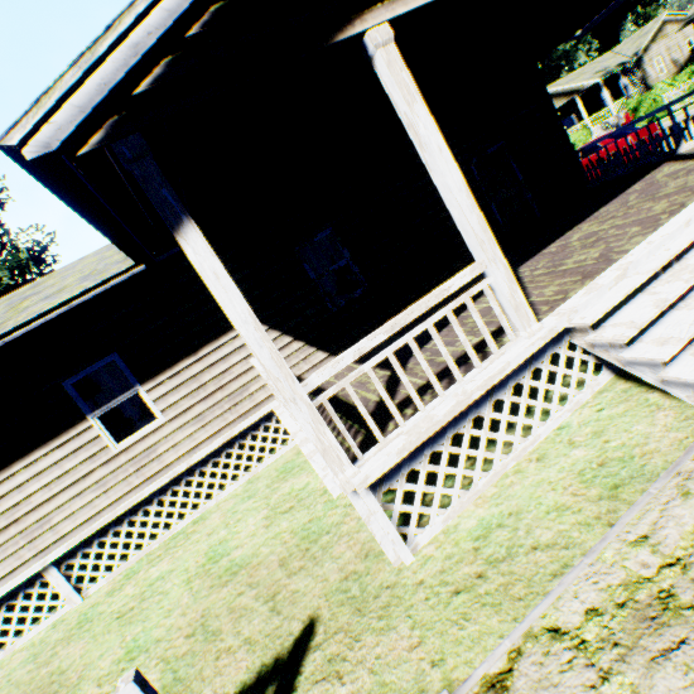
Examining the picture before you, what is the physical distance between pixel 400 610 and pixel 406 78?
4894 mm

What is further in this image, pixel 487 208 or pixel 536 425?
pixel 487 208

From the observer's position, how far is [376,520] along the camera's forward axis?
3.95m

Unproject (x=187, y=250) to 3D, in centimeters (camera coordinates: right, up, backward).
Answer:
(-130, 79, -331)

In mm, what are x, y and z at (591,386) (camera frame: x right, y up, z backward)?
(2861, -461, -4698)

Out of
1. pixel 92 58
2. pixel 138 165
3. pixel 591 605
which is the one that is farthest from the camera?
pixel 138 165

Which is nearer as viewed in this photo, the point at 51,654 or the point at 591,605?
the point at 591,605

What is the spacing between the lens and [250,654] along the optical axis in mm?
4118

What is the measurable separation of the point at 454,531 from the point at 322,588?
1.56 meters

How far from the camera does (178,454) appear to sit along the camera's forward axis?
8017mm

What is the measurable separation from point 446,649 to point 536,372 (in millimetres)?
3922

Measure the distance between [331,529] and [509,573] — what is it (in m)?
2.51

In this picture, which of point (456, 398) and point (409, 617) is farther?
point (456, 398)

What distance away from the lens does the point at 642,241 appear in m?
5.00

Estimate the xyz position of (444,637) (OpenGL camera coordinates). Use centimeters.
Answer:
(75, -222, -314)

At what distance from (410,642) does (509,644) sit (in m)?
0.81

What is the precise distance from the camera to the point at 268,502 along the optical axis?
697 cm

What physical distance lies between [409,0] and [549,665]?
553 cm

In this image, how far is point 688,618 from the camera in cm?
237

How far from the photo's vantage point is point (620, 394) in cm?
445

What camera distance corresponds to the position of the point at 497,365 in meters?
4.18

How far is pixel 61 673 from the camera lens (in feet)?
19.1

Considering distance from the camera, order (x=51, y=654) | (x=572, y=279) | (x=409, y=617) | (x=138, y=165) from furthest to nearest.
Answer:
1. (x=51, y=654)
2. (x=572, y=279)
3. (x=409, y=617)
4. (x=138, y=165)
